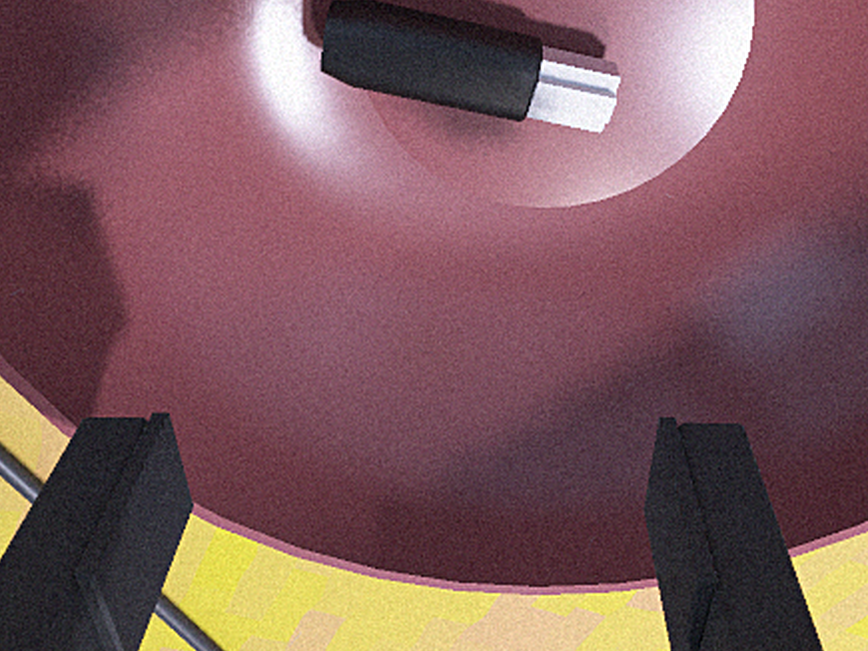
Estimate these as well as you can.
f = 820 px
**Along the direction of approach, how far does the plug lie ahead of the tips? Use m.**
~0.050 meters

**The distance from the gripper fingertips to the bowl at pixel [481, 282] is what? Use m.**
~0.062 meters

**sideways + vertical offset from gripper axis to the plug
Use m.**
0.006 meters to the right, 0.044 meters up

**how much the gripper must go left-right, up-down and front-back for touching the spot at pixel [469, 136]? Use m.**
0.007 meters to the right, 0.024 meters up, 0.063 meters forward

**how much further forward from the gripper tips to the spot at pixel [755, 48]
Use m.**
~0.063 meters

